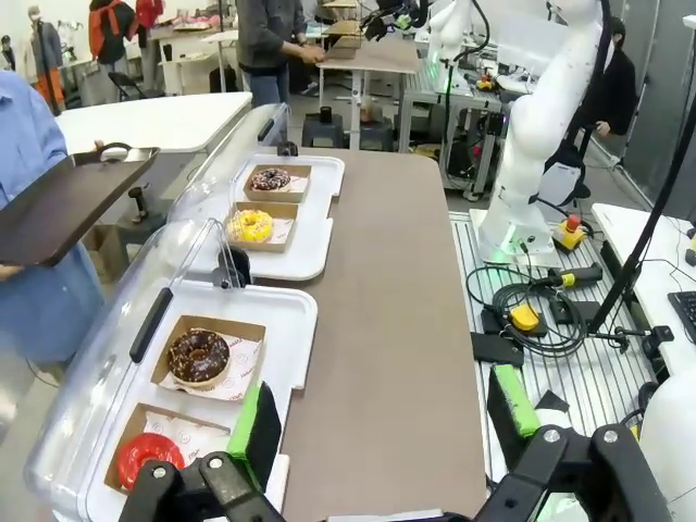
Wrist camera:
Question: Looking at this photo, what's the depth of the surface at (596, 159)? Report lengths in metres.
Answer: 3.23 m

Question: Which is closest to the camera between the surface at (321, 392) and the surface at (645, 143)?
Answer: The surface at (321, 392)

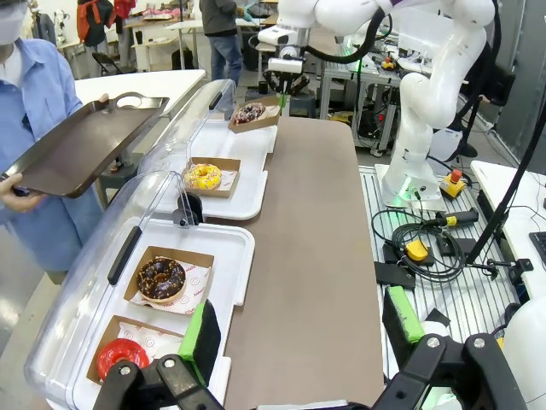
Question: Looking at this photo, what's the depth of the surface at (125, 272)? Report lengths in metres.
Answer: 0.56 m

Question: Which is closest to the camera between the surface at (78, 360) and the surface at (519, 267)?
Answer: The surface at (78, 360)

